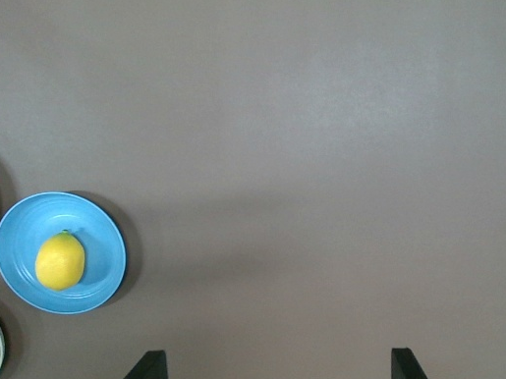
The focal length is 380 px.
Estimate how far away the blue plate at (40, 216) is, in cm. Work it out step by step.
True span ≈ 19.6 cm
Edges: (60, 192), (60, 313)
Apparent span = 313 - 192 = 121 px
Distance = focal length * true span / apparent span = 380 * 19.6 / 121 = 61.6 cm
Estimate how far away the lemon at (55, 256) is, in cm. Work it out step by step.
True span ≈ 7.6 cm
Edges: (47, 240), (72, 285)
Apparent span = sqrt((72 - 47)^2 + (285 - 240)^2) = 51 px
Distance = focal length * true span / apparent span = 380 * 7.6 / 51 = 56.6 cm
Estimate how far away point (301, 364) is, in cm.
66.1
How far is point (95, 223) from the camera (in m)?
0.59
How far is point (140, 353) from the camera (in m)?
0.65
